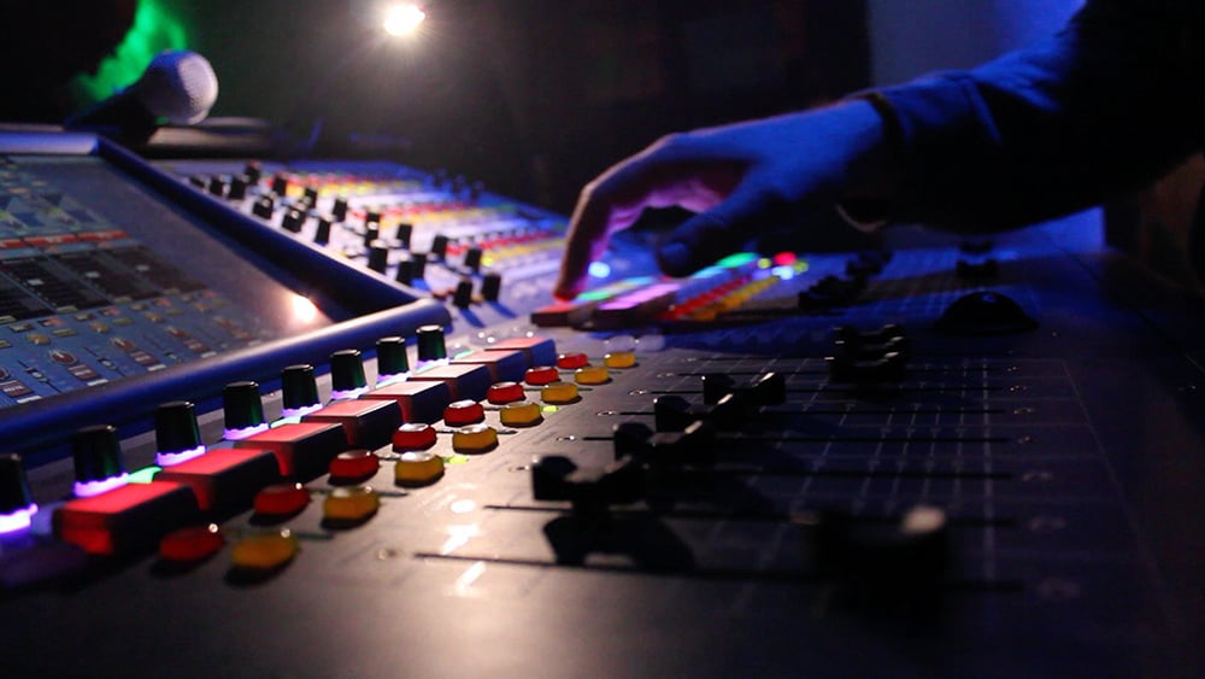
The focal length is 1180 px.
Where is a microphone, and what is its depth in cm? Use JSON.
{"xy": [154, 99], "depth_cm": 75.8}
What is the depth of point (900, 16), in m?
1.038
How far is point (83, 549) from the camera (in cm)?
37.3
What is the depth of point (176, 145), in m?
0.800
